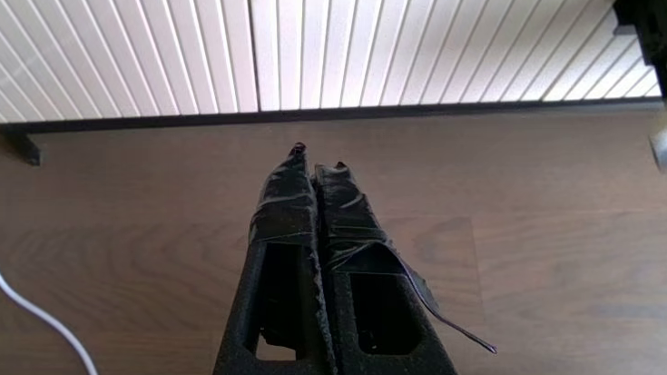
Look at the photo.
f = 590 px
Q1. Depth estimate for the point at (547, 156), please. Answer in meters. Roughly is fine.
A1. Around 0.80 meters

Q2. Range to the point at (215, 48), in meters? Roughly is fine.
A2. Around 0.53 meters

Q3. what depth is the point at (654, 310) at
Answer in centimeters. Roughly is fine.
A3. Around 73 centimeters

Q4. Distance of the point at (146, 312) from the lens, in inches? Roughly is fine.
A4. Around 28 inches

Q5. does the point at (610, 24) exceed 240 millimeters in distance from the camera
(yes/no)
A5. Yes

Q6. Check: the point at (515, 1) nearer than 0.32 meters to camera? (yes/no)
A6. No

